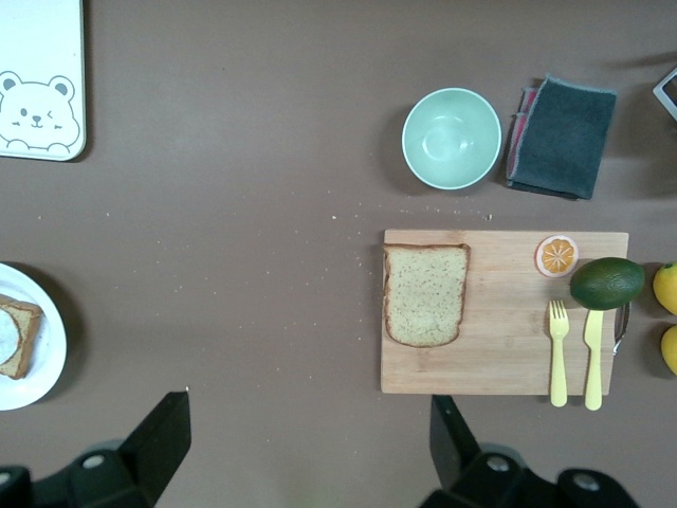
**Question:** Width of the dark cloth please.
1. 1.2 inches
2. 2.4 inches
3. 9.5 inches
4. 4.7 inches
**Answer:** 4

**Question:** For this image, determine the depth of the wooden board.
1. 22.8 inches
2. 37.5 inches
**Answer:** 1

